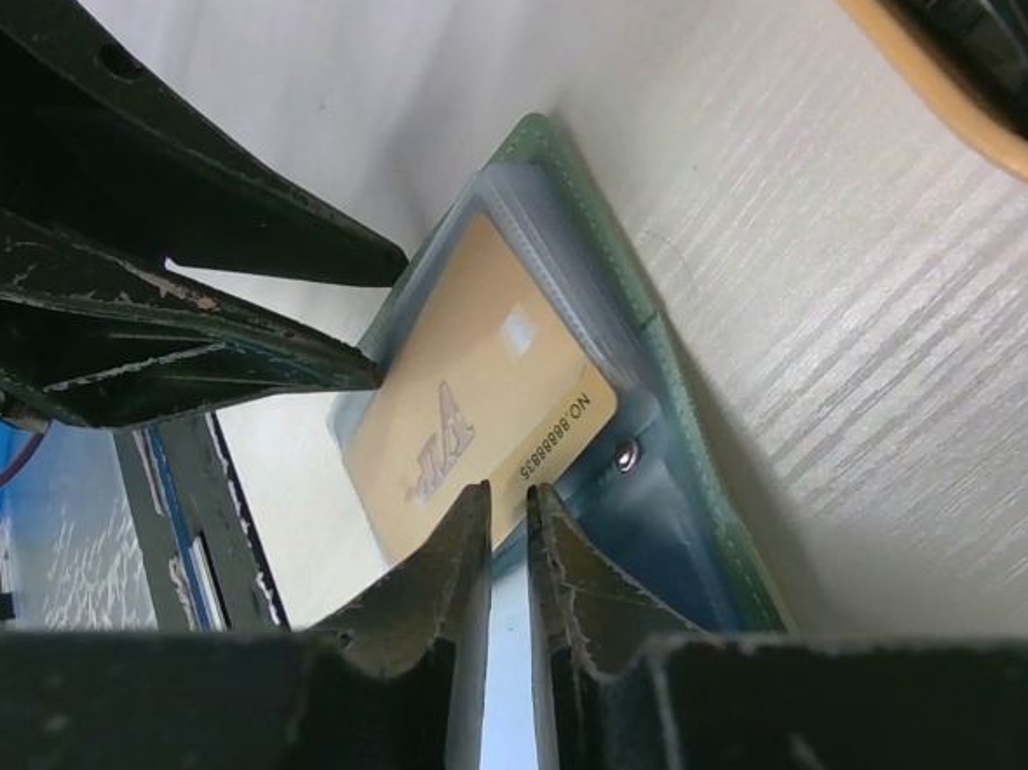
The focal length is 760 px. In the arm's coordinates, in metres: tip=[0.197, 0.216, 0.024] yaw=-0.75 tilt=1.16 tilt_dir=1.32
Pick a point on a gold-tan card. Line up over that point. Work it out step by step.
Gold-tan card: at (493, 399)
Going straight down, the gripper lands at: (525, 495)
Error right in the image ≈ -0.007 m
Error up in the image ≈ 0.019 m
Image right, in the arm's axes = (cos(yaw), sin(yaw)) = (cos(-0.75), sin(-0.75)) = (0.732, -0.682)
Image up, in the arm's axes = (-sin(yaw), cos(yaw)) = (0.682, 0.732)
Move = error right × image right + error up × image up = -0.007 × (0.732, -0.682) + 0.019 × (0.682, 0.732) = (0.008, 0.019) m
New position = tip + move = (0.197, 0.216) + (0.008, 0.019) = (0.205, 0.235) m
Length of the move = √(0.008² + 0.019²) = 0.021 m
Lined up to begin with (within 0.02 m)? 0.021 ≥ 0.02, so no
